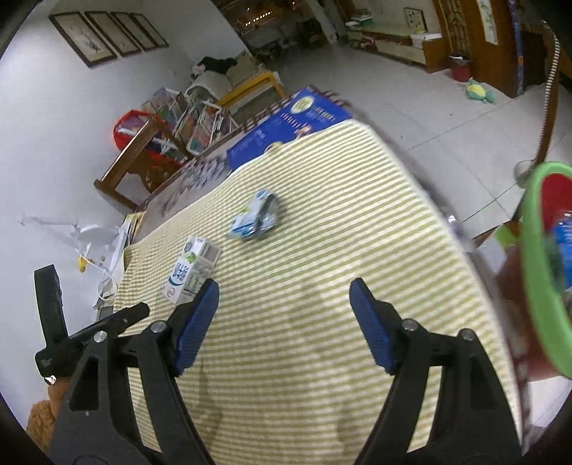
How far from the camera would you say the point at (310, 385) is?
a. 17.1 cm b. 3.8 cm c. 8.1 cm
a
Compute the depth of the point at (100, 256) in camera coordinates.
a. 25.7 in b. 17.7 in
b
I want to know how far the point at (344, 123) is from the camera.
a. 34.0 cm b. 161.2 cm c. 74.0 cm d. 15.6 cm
a
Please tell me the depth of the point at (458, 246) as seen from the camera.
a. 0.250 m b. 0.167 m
b
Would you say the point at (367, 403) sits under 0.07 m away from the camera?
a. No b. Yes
a
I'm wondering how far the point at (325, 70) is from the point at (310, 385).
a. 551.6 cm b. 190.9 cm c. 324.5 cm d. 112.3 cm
c
